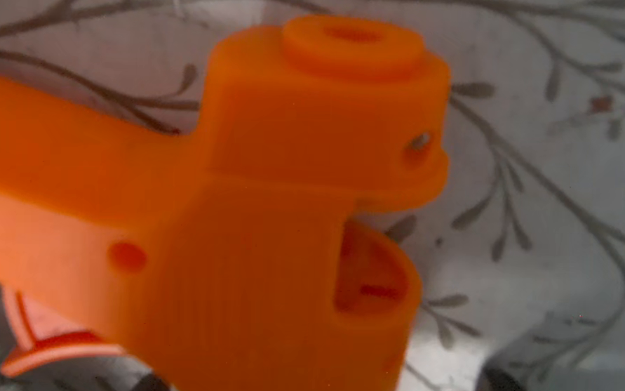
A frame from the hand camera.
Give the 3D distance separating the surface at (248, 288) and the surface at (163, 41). ~0.04 m
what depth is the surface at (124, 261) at ~0.06 m
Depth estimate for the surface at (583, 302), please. ~0.09 m
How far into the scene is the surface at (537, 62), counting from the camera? ~0.07 m
